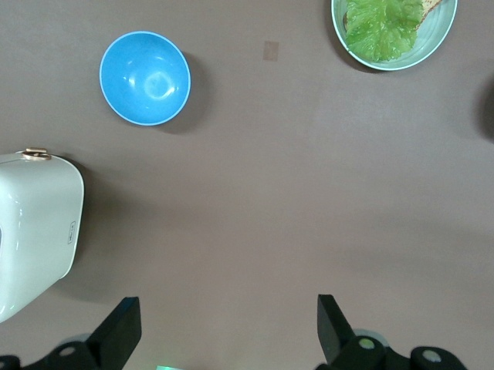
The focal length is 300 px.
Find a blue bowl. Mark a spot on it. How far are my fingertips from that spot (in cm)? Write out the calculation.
Where the fingertips would meet: pixel (230, 301), depth ≈ 16.4 cm
Blue bowl: pixel (144, 73), depth ≈ 48.5 cm
Forward = object depth - fingertip depth = 48.5 - 16.4 = 32.1 cm
Right of the fingertips ≈ -16.0 cm
Down from the fingertips ≈ -24.9 cm
Distance = √(forward² + right² + down²) = √(32.1² + (-16.0)² + (-24.9)²) = 43.7 cm
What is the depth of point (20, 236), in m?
0.39
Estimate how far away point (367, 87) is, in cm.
50.7
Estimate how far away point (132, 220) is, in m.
0.54
